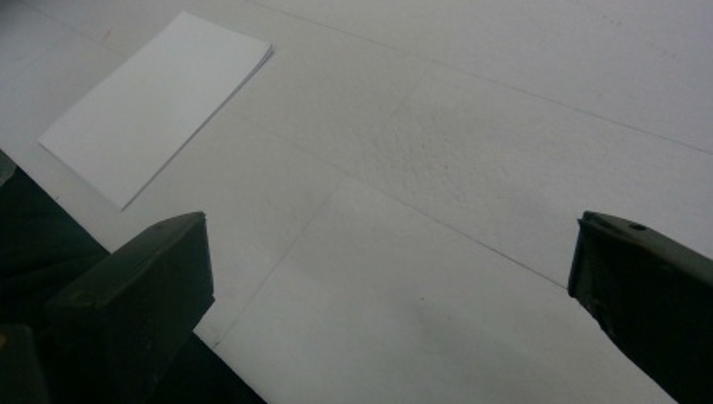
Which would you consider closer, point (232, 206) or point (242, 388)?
point (242, 388)

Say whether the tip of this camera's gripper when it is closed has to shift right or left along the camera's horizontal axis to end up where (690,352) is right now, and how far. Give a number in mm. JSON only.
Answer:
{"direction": "right", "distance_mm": 48}

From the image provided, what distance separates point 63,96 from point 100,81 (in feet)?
0.099

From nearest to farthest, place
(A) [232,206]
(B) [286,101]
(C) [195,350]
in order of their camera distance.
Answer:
(C) [195,350] → (A) [232,206] → (B) [286,101]

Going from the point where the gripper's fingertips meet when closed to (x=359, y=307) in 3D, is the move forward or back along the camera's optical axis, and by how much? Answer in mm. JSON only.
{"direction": "forward", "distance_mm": 52}

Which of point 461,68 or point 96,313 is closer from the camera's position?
point 96,313

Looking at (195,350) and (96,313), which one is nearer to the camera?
(96,313)

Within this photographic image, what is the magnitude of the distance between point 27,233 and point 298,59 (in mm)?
198

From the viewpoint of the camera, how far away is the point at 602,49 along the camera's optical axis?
0.206 m

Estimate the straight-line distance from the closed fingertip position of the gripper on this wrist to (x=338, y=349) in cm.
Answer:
7.5

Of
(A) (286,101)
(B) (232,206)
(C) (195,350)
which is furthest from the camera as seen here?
(A) (286,101)

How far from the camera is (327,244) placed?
0.594 ft

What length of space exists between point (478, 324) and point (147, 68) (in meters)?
0.283

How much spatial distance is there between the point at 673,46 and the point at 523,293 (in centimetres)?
16.6

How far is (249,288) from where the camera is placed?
0.178m

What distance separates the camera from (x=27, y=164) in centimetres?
24.8

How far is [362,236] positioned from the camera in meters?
0.180

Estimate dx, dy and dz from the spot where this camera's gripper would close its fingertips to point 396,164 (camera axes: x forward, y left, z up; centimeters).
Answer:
(8.3, -1.3, 2.6)

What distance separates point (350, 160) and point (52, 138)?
217 mm

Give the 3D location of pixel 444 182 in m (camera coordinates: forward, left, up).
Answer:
(0.185, -0.045, 0.010)

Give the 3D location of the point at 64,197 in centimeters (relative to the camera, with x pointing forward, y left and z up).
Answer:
(22.7, 18.3, 0.2)

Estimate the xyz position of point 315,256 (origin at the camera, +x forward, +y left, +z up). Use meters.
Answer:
(0.179, 0.020, -0.027)

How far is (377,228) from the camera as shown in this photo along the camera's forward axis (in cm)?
18.0

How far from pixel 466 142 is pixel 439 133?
15 mm

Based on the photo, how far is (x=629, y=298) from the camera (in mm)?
72

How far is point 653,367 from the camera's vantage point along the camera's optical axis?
0.068 meters

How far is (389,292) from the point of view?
0.165 m
